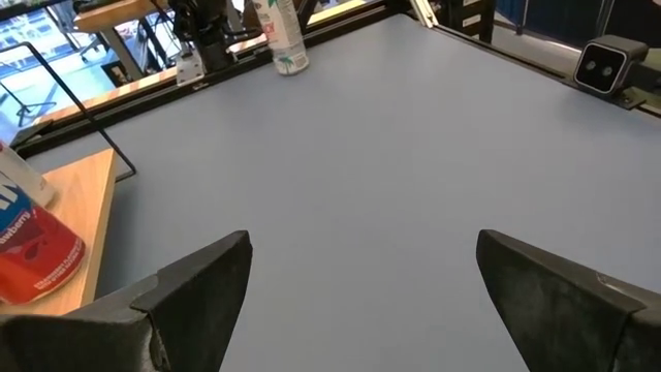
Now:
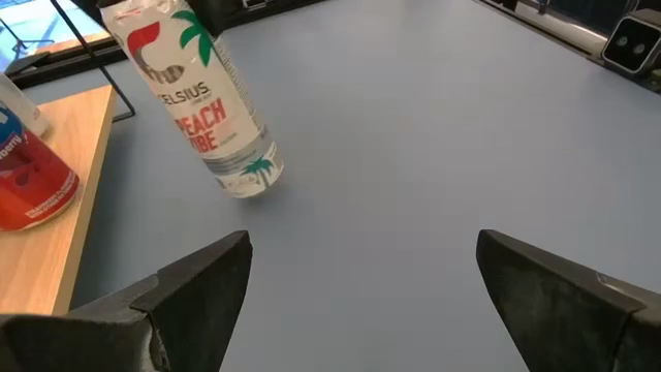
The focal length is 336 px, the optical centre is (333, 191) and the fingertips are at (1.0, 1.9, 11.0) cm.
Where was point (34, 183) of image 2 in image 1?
[42, 255]
